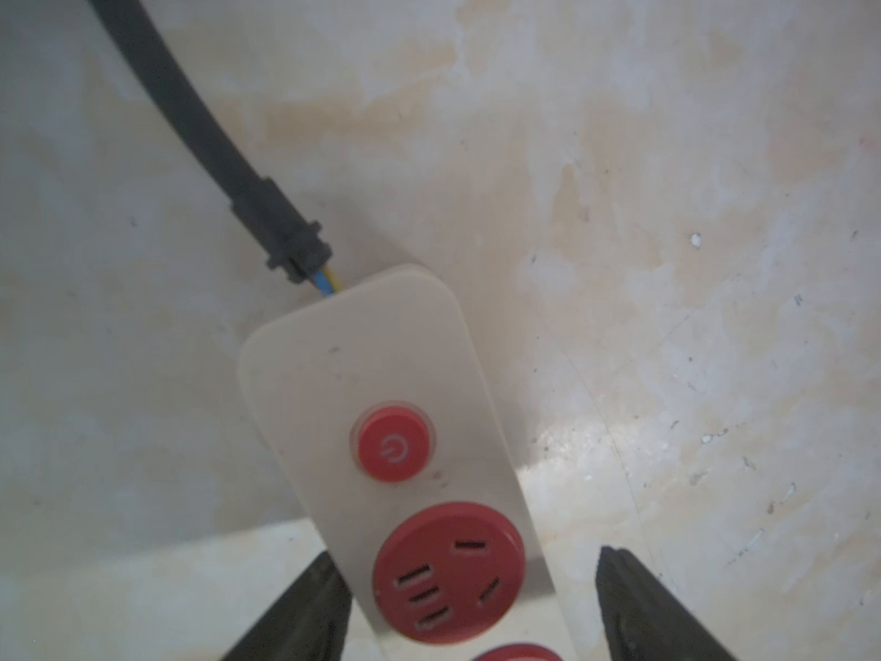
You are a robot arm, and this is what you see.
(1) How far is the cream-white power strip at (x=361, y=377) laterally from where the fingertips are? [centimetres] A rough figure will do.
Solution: left: 2
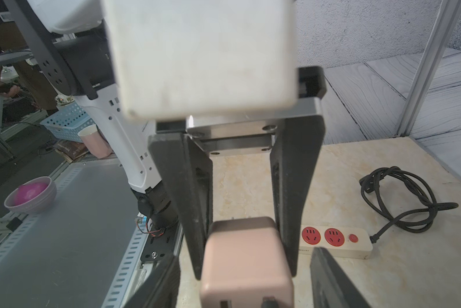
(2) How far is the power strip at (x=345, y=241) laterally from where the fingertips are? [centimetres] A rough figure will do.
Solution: right: 22
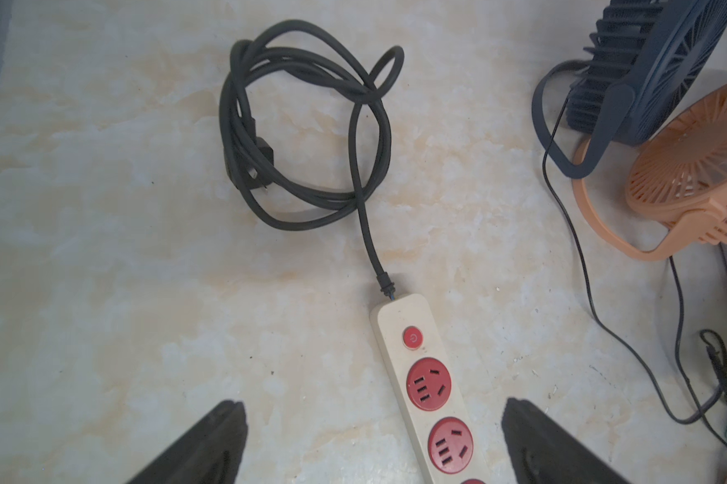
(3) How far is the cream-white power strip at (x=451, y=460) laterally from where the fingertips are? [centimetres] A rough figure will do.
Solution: right: 6
